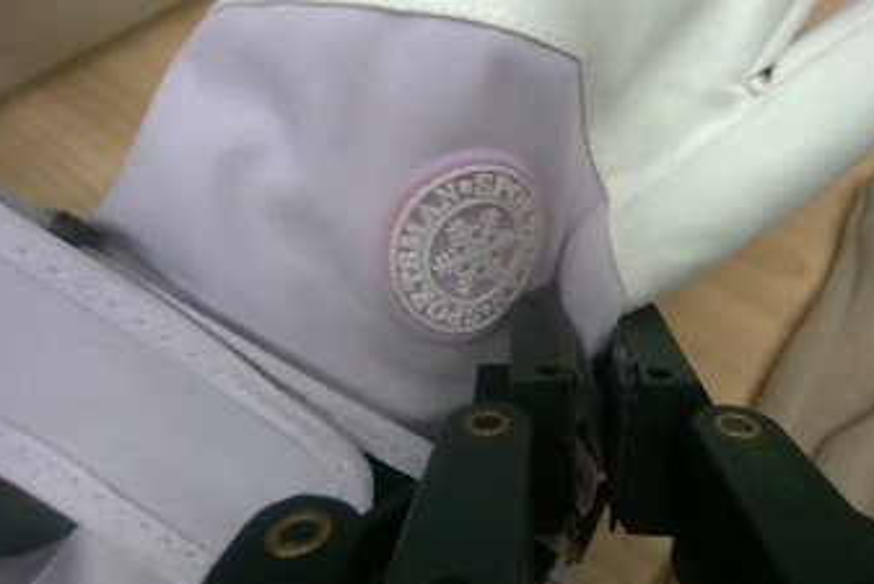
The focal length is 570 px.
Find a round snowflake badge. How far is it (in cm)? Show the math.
Position in the image: (470, 253)
Edge pixels: (408, 207), (524, 285)
Size in pixels = sqrt((524 - 408)^2 + (285 - 207)^2) = 140 px
True size ≈ 2.3 cm
Depth = focal length * true size / size in pixels = 570 * 2.3 / 140 = 9.4 cm
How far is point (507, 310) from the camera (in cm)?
9.7
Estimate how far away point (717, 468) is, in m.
0.064
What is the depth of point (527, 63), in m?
0.087
